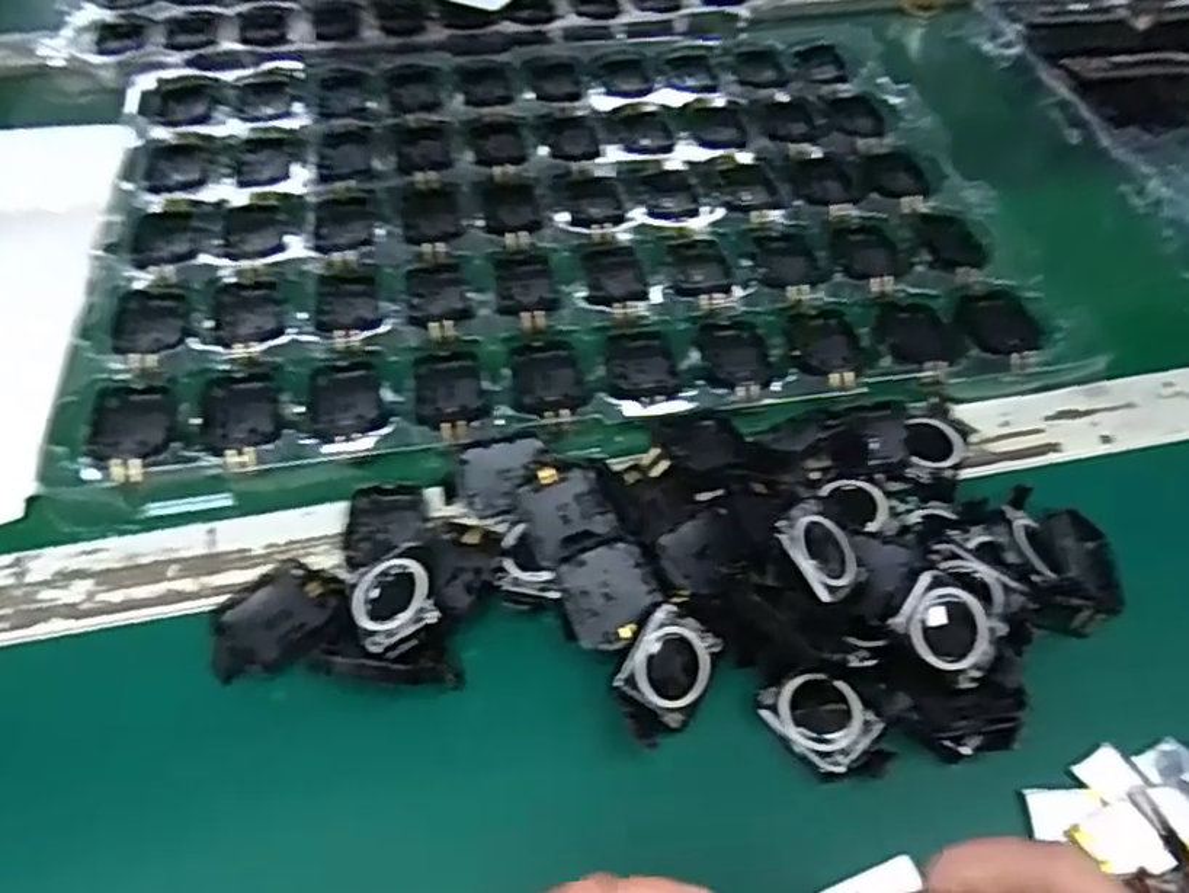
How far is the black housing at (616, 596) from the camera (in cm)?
32.5
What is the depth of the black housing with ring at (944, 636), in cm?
31.2
